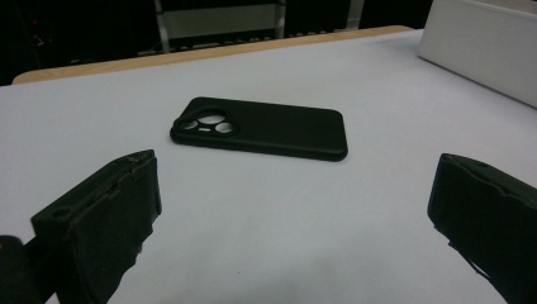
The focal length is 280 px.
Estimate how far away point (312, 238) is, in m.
0.184
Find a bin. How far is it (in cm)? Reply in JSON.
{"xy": [486, 43], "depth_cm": 36.1}
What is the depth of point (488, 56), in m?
0.364
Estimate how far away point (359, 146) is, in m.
0.264
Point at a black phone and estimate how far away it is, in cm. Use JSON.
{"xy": [264, 128], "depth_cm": 26.2}
